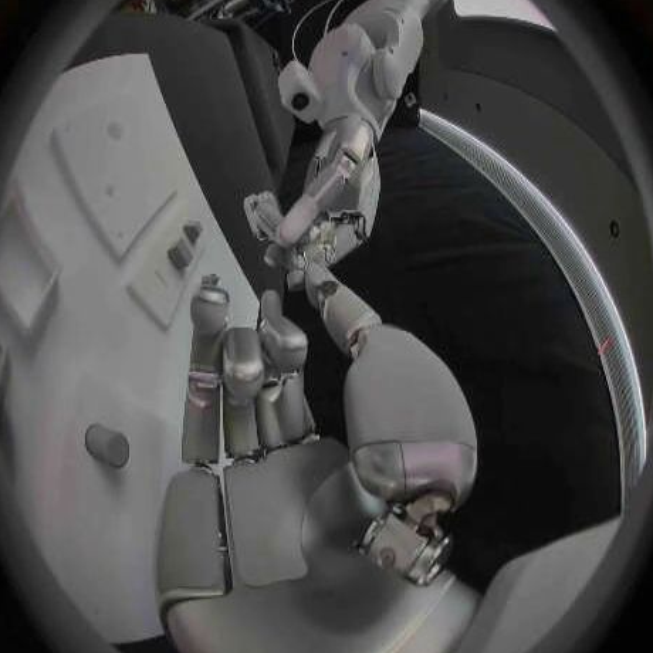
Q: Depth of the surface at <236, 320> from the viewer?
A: about 10.7 inches
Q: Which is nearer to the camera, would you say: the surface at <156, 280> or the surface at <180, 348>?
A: the surface at <156, 280>
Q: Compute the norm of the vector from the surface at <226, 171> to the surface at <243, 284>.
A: about 7.0 inches
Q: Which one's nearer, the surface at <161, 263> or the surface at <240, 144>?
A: the surface at <161, 263>
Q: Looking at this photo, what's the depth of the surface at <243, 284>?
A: about 12.2 inches
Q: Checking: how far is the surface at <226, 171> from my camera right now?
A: about 10.8 inches
